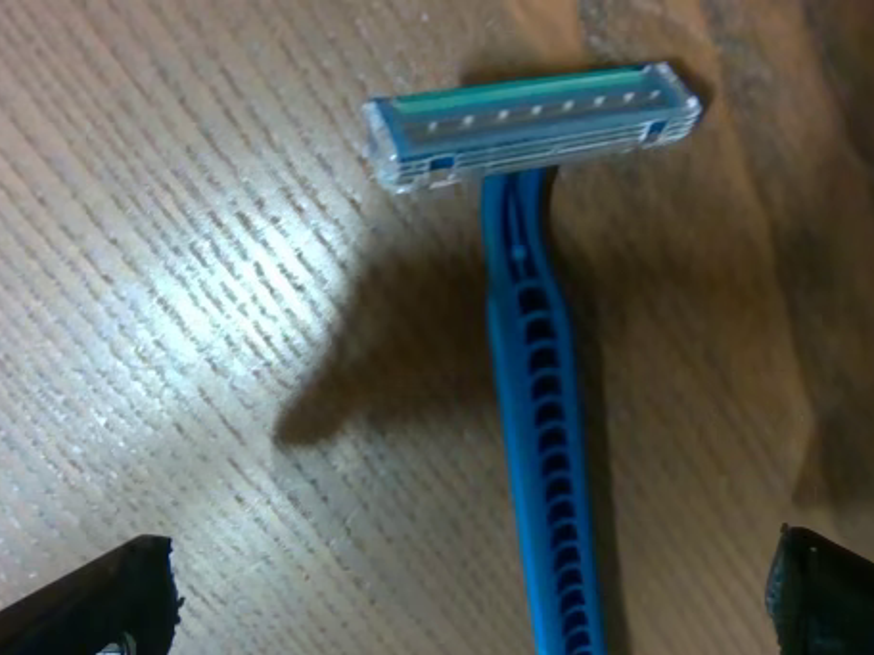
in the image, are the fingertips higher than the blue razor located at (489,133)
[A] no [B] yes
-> [A]
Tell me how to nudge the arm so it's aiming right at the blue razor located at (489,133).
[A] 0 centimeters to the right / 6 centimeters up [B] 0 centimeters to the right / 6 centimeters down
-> [A]
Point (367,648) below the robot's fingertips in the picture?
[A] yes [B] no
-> [A]
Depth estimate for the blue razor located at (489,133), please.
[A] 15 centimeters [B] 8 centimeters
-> [B]
